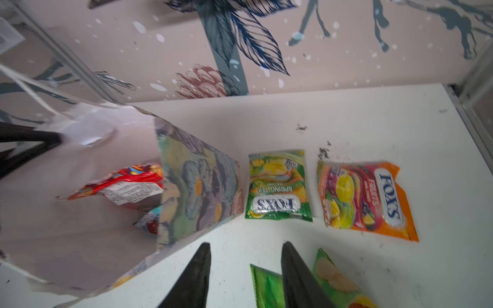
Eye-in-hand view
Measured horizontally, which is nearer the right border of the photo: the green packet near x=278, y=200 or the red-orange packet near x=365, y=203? the red-orange packet
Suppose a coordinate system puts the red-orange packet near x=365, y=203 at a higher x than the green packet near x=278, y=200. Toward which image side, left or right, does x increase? right
